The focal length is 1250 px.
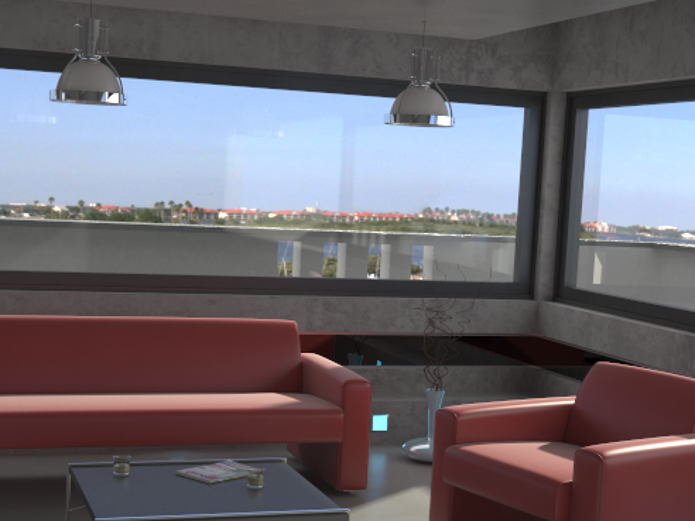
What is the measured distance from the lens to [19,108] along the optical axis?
26.0 ft

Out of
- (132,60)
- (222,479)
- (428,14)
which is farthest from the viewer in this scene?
(132,60)

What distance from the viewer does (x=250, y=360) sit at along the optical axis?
7481 millimetres

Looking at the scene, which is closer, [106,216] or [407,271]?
[106,216]

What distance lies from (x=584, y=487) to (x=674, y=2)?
348 centimetres

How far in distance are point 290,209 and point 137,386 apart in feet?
6.19

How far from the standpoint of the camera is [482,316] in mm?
8908

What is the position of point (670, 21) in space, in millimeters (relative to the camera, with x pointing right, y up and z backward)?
(1931, 1425, -7570)

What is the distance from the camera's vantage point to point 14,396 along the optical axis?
6780mm

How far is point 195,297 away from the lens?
823cm

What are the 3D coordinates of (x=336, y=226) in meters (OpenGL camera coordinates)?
(-0.07, 0.23, -8.66)

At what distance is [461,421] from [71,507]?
2.08m

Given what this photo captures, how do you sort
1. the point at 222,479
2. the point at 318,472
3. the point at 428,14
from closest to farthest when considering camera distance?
the point at 222,479, the point at 428,14, the point at 318,472

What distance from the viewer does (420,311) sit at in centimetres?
874

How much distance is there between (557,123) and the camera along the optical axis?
898 cm

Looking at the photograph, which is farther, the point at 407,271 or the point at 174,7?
the point at 407,271

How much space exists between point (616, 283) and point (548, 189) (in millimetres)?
962

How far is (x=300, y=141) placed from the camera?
336 inches

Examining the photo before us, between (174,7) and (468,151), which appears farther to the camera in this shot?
(468,151)

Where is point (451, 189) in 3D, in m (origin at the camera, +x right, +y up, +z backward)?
(0.74, 0.50, -8.92)

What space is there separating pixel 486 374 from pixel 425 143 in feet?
5.59

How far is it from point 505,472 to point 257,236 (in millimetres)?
3351

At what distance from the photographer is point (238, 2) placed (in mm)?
6541
